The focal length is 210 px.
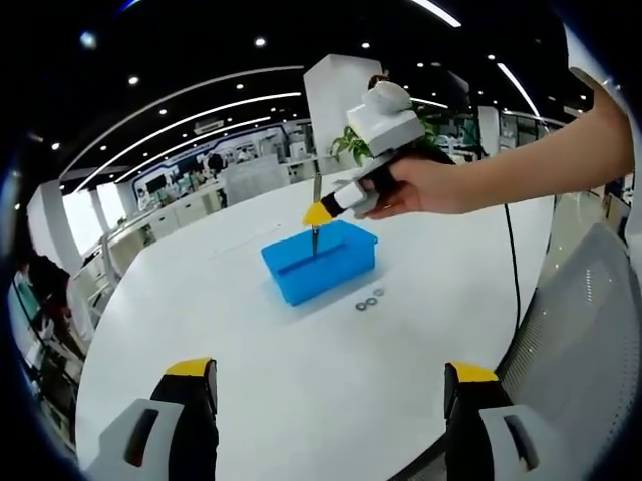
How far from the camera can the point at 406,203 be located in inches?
9.83

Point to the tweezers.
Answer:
(315, 238)

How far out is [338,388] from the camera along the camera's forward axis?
0.19 m

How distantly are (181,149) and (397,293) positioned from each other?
19.441 feet

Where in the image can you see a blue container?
(320, 262)

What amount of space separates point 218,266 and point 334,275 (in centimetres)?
30.8

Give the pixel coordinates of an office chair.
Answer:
(593, 331)

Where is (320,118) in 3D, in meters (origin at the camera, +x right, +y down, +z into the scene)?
(-0.192, -2.374, 2.988)

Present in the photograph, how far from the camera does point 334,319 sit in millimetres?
272

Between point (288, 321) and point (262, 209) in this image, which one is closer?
point (288, 321)

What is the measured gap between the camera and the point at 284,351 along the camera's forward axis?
23.8 cm

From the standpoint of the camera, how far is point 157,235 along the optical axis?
6.449 feet

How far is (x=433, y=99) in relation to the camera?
377.9 centimetres

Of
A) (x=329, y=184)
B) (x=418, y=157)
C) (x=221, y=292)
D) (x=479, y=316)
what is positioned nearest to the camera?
(x=418, y=157)

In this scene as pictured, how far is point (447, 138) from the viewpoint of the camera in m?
0.62

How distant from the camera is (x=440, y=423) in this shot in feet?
0.43

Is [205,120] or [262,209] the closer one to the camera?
[262,209]

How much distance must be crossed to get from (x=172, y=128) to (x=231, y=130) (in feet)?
5.25

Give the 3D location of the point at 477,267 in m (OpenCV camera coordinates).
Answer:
(0.252, 0.013, 0.302)

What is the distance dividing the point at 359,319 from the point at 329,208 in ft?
0.47
